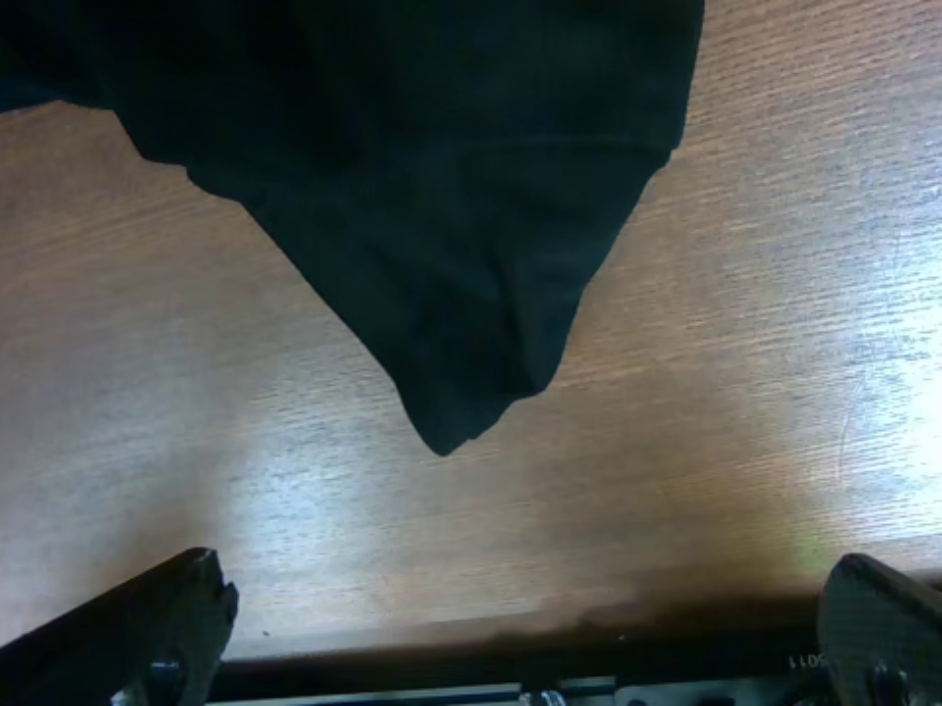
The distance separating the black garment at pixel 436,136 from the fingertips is 15 centimetres.
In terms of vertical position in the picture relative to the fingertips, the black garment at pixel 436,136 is further up.
